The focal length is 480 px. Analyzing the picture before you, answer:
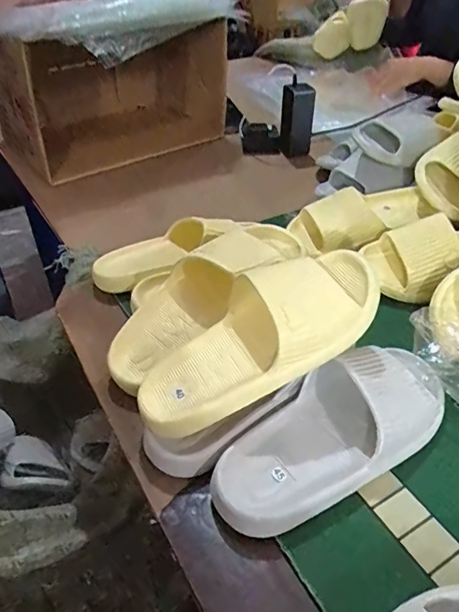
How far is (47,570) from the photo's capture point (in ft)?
1.787

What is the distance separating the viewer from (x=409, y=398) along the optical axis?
44.7 cm

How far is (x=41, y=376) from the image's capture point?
0.870 meters

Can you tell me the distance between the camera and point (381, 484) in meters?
0.423

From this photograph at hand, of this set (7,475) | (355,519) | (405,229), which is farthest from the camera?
(7,475)

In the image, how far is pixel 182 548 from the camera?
15.68 inches

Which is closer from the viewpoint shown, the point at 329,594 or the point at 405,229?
the point at 329,594

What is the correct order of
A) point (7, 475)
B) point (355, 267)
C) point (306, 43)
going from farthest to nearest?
point (306, 43) > point (7, 475) > point (355, 267)

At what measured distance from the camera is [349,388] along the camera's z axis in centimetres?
47.7

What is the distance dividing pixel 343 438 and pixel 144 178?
761mm

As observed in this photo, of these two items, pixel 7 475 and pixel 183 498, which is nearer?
pixel 183 498

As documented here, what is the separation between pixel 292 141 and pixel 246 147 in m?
0.097

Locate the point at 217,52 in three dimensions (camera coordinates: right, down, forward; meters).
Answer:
(-0.025, -0.530, 1.014)

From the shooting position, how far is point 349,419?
45.7 centimetres

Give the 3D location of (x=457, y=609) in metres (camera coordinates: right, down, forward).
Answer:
(0.151, 0.201, 0.321)

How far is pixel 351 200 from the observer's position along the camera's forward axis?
68.4 cm

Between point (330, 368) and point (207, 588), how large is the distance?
227 millimetres

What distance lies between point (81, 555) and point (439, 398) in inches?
17.21

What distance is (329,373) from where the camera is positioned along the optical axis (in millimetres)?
484

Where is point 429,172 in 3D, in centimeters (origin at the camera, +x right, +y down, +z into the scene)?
(29.3, -19.7, 71.2)

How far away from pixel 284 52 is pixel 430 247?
1391mm

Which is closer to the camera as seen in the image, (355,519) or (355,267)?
(355,519)

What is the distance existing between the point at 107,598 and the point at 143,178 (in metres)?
0.764
